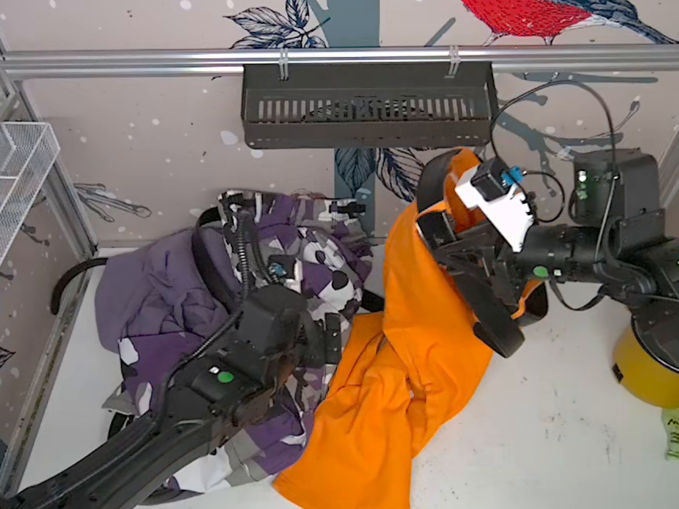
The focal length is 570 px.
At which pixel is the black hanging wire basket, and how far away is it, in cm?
(285, 105), 95.9 cm
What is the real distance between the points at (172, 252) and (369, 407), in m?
0.458
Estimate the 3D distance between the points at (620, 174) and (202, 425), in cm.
43.5
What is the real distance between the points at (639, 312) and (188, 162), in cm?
88.0
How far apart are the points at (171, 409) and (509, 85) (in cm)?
80.9
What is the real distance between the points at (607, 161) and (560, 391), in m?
0.594
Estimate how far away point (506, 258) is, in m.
0.576
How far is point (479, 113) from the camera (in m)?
0.951
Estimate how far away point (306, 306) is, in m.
0.627
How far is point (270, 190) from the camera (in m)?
1.178
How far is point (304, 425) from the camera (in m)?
0.898
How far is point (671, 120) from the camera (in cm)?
105.9
